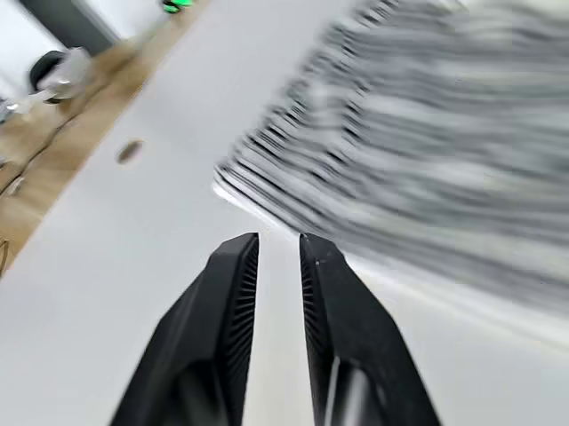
Let me know the depth of the spot at pixel <441, 290>.
approximately 131 mm
Estimate the distance from the camera to the spot at pixel <283, 148>.
approximately 227 mm
How far back from the lens is the spot at pixel <556, 332>?
approximately 107 mm
